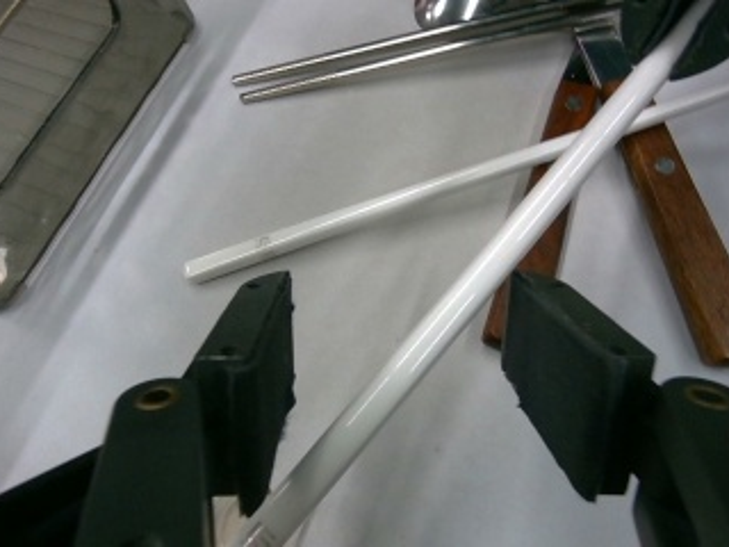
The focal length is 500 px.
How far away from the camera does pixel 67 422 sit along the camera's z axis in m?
0.164

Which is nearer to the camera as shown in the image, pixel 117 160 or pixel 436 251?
pixel 436 251

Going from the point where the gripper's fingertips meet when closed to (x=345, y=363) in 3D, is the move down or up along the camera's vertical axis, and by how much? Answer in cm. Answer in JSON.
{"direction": "down", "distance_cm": 2.1}

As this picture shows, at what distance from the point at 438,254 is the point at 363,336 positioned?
0.122 feet

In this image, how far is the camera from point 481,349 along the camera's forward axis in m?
0.153

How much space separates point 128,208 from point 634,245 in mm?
181

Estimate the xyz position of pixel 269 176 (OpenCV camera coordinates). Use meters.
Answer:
(-0.036, -0.037, 0.187)

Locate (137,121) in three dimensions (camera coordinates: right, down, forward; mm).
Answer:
(-95, -63, 205)

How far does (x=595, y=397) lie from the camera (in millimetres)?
72

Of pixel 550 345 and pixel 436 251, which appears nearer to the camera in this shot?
pixel 550 345

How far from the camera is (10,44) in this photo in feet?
0.488

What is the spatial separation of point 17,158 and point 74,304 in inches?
2.10

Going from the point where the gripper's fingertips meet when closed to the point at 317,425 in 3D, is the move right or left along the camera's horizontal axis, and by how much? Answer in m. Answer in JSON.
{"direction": "left", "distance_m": 0.023}

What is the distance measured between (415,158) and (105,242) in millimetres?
121

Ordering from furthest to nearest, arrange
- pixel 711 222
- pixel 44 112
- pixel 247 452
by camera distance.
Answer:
1. pixel 44 112
2. pixel 711 222
3. pixel 247 452

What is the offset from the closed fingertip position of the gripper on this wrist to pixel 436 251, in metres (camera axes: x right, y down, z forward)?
(0.016, -0.015, 0.053)

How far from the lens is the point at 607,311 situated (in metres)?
0.151

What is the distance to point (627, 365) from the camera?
68 mm

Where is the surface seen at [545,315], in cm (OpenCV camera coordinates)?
(3.1, 0.7, 8.4)

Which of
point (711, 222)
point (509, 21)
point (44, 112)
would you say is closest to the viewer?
point (711, 222)

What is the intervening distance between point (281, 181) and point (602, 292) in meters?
0.117

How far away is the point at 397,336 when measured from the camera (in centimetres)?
15.8

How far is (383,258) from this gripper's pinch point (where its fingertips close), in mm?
56

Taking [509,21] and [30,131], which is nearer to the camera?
[30,131]

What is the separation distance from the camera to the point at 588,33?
7.07 inches

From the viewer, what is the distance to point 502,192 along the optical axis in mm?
170

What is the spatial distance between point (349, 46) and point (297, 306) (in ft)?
0.362
